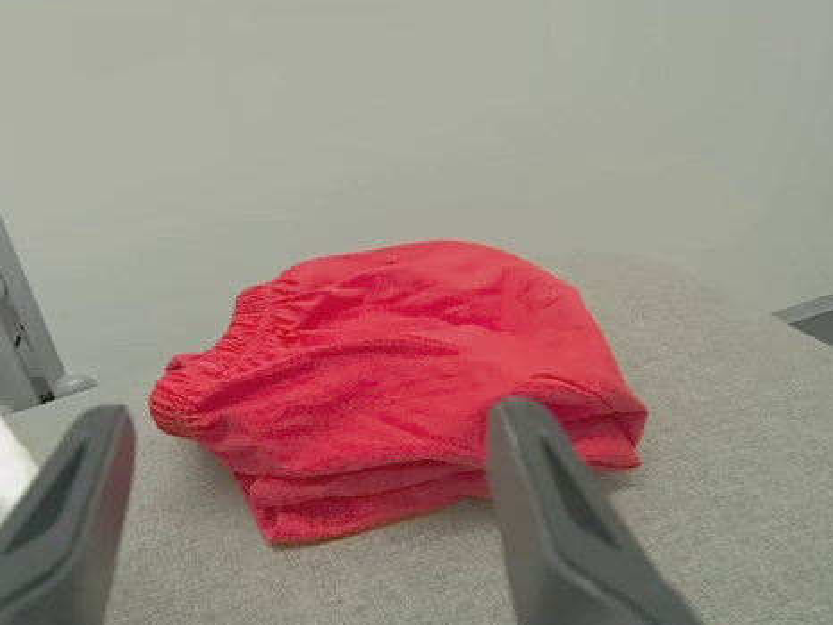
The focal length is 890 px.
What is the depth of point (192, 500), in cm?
35.1
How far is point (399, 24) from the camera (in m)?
0.731
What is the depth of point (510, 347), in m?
0.312
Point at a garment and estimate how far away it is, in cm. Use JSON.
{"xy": [376, 349], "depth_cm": 31.2}
